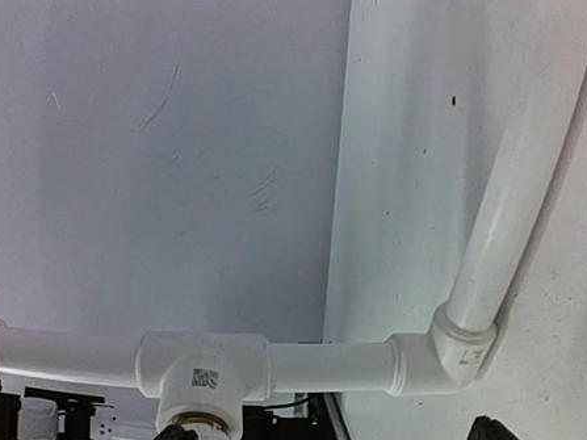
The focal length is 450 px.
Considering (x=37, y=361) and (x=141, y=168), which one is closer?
(x=37, y=361)

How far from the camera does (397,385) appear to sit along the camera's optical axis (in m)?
0.213

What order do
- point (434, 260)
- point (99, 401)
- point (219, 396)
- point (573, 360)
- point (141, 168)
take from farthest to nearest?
point (141, 168) > point (99, 401) > point (434, 260) > point (219, 396) > point (573, 360)

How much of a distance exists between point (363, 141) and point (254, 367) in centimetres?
37.6

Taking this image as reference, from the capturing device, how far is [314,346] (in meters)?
0.221

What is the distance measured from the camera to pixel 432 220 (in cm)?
30.7

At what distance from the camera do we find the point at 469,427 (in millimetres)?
226

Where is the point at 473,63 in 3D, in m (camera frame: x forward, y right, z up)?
(0.250, 0.108, 0.096)

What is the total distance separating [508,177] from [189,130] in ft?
1.847

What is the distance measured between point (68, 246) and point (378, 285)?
20.37 inches

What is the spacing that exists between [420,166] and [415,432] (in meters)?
0.203

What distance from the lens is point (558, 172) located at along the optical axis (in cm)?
16.8

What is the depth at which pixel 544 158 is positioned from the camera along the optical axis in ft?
0.523

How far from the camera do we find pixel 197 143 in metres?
0.667

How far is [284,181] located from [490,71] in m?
0.473

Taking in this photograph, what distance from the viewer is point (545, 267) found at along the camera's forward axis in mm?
174

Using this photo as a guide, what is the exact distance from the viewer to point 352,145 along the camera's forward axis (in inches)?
22.69

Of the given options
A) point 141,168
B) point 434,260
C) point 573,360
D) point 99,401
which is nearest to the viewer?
point 573,360

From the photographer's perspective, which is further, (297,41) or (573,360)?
(297,41)

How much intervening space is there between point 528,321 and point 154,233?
23.59 inches

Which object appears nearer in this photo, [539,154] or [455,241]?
[539,154]

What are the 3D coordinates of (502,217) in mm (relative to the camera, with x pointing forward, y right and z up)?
(174, 86, 1)

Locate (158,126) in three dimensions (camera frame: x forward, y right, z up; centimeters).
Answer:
(65.8, -20.6, 14.0)
